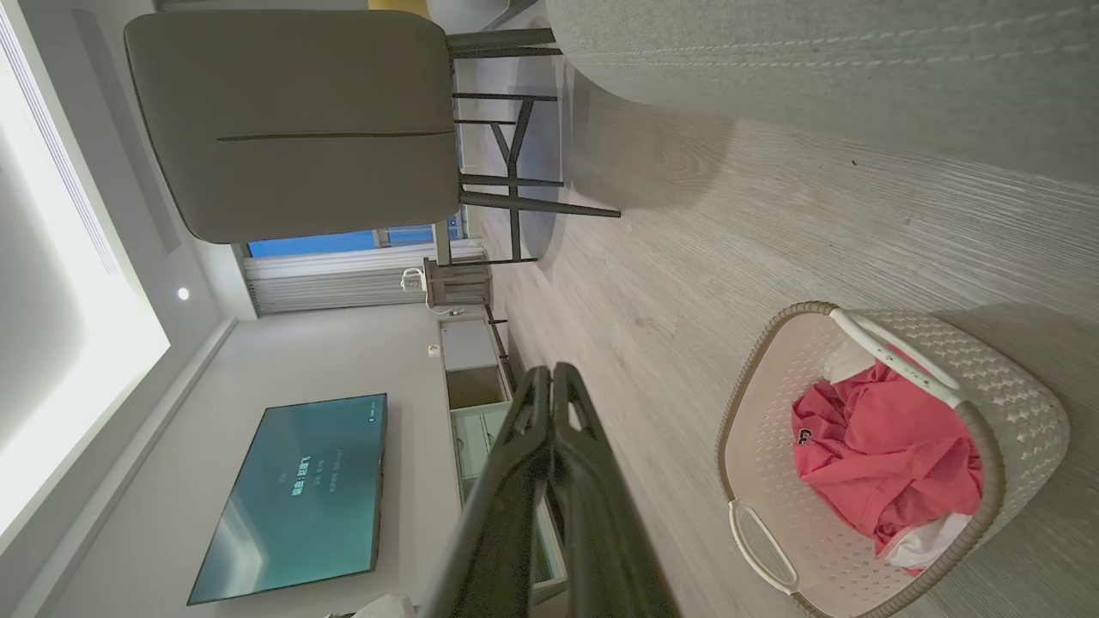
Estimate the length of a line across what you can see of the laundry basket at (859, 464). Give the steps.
Physical size ≈ 31.1 cm
Endpoints: (770, 583), (961, 331)
Apparent size = √((961 − 770)² + (583 − 331)²) = 316 px
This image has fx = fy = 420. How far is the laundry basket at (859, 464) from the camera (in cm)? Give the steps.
Depth = focal length × physical size ÷ apparent size = 420 × 31.1 ÷ 316 = 41.3 cm
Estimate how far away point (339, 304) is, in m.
3.593
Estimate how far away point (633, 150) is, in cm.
95.3
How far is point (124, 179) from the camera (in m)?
2.527
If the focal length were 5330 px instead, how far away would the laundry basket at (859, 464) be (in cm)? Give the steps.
Depth = focal length × physical size ÷ apparent size = 5330 × 31.1 ÷ 316 = 524.6 cm
